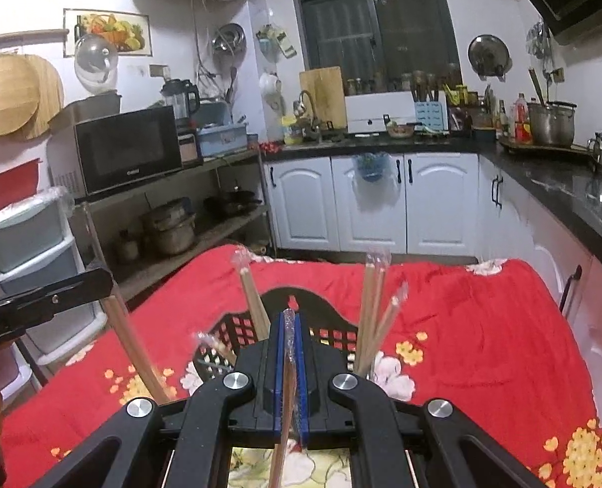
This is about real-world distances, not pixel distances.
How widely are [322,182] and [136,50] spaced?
133.4cm

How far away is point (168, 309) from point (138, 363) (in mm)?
426

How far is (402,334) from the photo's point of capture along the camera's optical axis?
0.427 m

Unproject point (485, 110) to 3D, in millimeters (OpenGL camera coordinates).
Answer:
(1172, 837, -1550)

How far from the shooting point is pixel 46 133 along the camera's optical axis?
2.954 feet

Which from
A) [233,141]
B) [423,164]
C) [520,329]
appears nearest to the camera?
[520,329]

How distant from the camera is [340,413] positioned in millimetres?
71

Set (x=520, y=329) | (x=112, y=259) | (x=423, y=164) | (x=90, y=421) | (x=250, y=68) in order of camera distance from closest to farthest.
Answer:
(x=90, y=421)
(x=520, y=329)
(x=112, y=259)
(x=423, y=164)
(x=250, y=68)

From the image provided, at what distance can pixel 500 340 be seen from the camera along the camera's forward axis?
14.05 inches

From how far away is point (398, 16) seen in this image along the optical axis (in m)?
1.709

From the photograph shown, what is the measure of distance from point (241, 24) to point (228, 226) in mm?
1473

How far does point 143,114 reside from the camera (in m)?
0.933

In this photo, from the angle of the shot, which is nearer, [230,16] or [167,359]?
[167,359]

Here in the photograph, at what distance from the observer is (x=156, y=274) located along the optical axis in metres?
1.144

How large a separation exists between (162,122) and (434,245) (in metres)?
1.500

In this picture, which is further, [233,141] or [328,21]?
[328,21]

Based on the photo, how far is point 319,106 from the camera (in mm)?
2065

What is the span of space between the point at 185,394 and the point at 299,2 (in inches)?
103.20

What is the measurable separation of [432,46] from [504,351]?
7.018 ft

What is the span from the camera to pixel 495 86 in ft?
5.033

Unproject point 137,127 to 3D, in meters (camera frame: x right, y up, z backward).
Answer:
(-0.579, 0.417, -0.932)

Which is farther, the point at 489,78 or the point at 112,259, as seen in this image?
the point at 489,78

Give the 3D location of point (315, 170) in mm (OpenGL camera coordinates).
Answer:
(85, 420, -1738)
